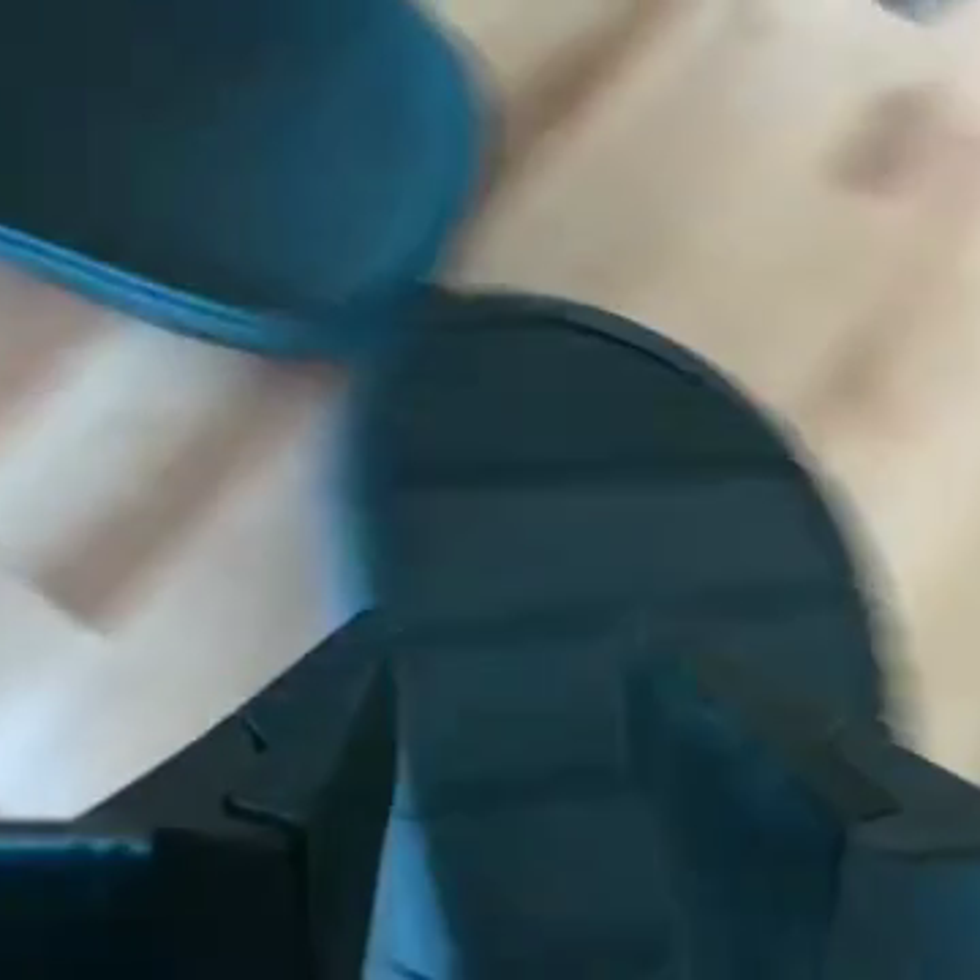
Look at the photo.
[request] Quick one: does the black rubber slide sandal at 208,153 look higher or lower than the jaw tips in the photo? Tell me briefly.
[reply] The black rubber slide sandal at 208,153 is higher in the photo.
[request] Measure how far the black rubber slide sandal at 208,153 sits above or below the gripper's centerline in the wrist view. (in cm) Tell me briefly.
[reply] 6.0 cm up in the wrist view.
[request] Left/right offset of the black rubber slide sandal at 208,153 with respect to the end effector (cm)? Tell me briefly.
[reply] 6.2 cm left, more or less.
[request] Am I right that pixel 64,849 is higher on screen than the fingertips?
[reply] No.
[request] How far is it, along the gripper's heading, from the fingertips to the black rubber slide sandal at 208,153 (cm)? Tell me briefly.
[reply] About 11.3 cm along the axis.
